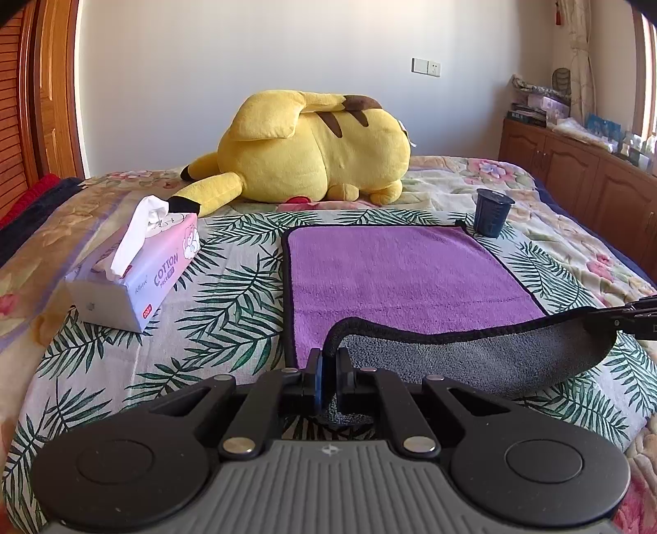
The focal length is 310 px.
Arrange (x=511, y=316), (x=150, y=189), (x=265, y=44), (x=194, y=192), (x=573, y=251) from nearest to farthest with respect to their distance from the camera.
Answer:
(x=511, y=316), (x=194, y=192), (x=573, y=251), (x=150, y=189), (x=265, y=44)

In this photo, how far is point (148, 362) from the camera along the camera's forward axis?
0.683 feet

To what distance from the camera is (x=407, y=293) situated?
0.977ft

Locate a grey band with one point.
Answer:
(485, 357)

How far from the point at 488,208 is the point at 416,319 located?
0.273 metres

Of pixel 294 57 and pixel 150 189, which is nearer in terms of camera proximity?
pixel 150 189

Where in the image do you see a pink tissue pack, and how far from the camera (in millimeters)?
(136, 271), 220 millimeters

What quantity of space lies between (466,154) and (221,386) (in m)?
1.890

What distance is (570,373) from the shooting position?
18.1 centimetres

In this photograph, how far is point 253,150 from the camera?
0.474m

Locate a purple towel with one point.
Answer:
[403,271]

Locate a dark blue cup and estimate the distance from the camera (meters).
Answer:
(493, 214), 0.422 meters

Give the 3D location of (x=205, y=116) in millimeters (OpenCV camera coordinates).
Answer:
(-630, -837, 1257)

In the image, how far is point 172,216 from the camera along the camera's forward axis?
12.24 inches

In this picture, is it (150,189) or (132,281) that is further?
(150,189)

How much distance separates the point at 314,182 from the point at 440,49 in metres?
1.406

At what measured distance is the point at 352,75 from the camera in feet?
4.139

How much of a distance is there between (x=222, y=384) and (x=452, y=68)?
1.829 meters

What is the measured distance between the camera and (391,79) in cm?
129.2

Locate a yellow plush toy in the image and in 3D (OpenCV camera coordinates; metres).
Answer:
(316, 152), at (-0.028, -0.239, 0.519)

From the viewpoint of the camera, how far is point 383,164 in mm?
548

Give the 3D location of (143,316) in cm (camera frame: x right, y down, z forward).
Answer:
(-16.6, 2.8, 23.3)
